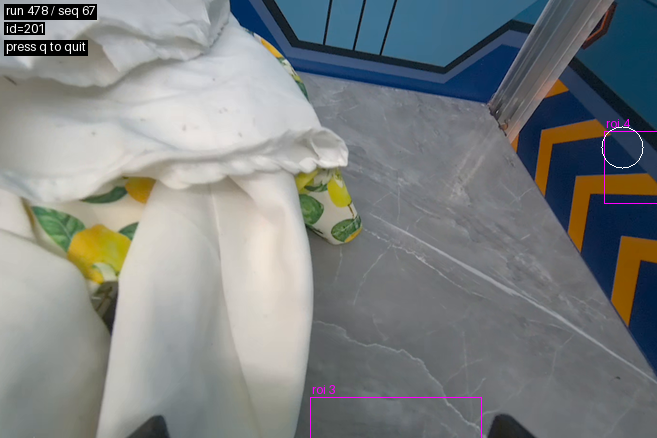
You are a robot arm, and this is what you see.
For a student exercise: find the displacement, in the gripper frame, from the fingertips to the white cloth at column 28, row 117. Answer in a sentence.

To land the fingertips on the white cloth at column 28, row 117, translate the gripper 9.1cm to the left, 7.6cm up and 4.4cm forward.

